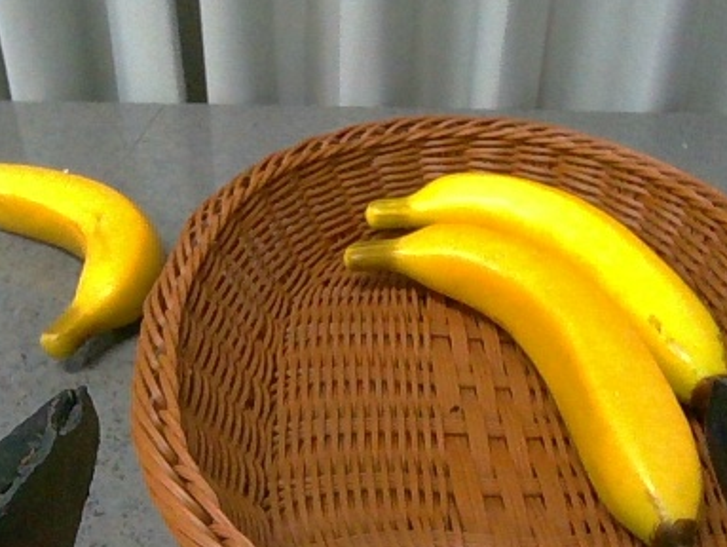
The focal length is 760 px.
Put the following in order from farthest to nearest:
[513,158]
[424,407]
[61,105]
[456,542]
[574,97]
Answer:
[574,97], [61,105], [513,158], [424,407], [456,542]

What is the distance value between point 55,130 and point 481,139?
0.347 meters

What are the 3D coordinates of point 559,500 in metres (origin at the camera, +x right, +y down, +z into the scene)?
(0.069, 0.080, 0.276)

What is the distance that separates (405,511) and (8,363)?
19.9cm

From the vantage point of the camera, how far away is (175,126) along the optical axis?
0.588 meters

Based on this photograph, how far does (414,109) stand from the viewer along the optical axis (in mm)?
644

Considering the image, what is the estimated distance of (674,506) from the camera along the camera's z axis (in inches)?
9.68

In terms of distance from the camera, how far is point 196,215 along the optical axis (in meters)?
0.332

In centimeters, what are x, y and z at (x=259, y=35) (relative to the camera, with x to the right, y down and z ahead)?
(-8.9, -20.3, 63.1)

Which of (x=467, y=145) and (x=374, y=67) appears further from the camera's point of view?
(x=374, y=67)

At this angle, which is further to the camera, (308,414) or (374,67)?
(374,67)

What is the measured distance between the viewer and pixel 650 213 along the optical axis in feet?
1.264

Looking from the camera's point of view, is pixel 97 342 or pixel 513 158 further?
pixel 513 158

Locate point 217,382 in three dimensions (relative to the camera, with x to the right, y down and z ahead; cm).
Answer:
(-5.5, 4.1, 28.3)

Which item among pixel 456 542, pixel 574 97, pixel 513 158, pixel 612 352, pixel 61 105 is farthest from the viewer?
pixel 574 97

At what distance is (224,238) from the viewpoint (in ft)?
1.086

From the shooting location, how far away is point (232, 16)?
606mm

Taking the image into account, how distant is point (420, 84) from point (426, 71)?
0.013 metres

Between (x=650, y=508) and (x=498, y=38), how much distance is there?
0.462 m

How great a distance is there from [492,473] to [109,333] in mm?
193

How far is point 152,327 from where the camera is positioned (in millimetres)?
270

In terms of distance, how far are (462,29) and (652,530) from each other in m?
0.489

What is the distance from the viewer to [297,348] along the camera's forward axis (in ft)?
1.117
